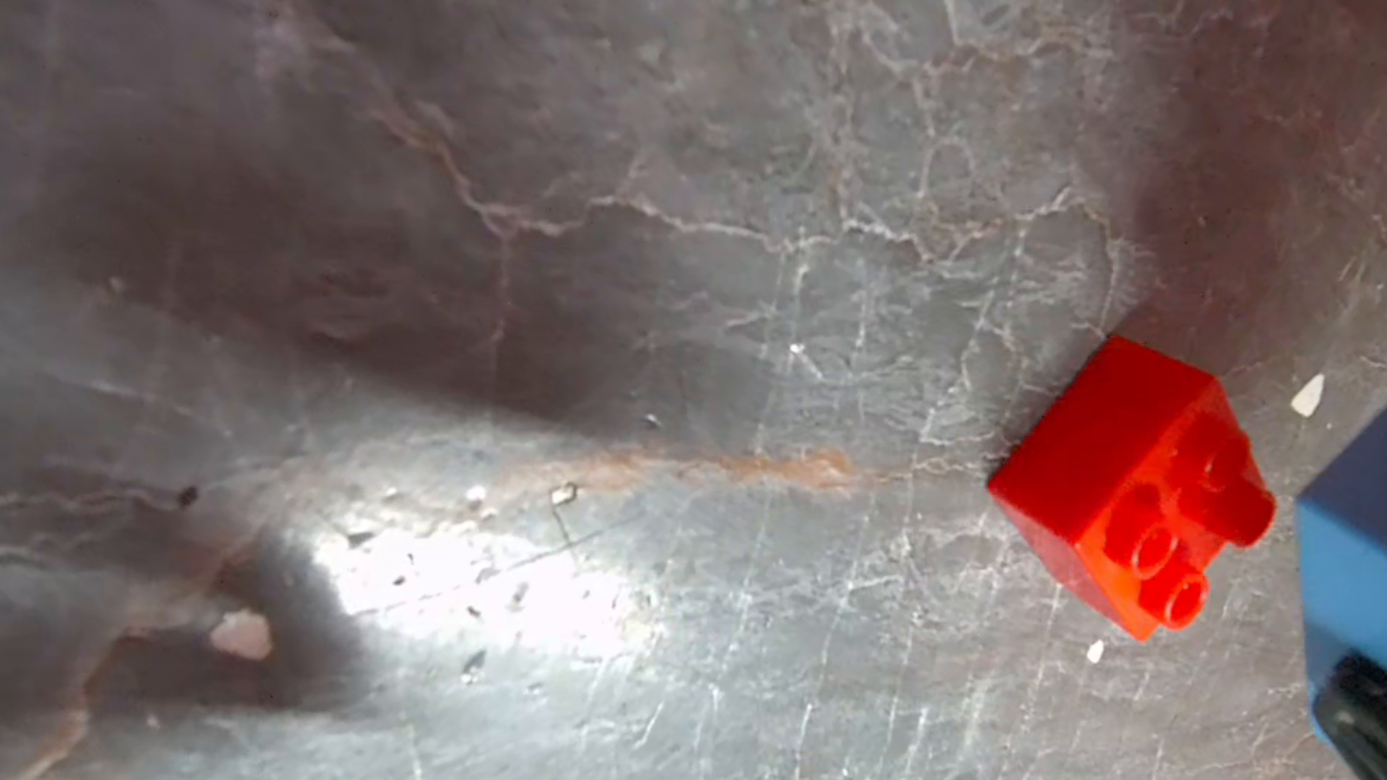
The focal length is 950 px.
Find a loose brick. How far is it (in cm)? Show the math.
Position in the image: (1134, 485)
Edge pixels: (1052, 406), (1221, 551)
Size in the image = √((1221 - 1052)² + (551 - 406)²) = 223 px
Physical size ≈ 3.4 cm
Depth = focal length × physical size / size in the image = 950 × 3.4 / 223 = 14.5 cm
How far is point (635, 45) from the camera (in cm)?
10.0
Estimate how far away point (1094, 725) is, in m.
0.20
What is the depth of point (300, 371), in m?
0.10
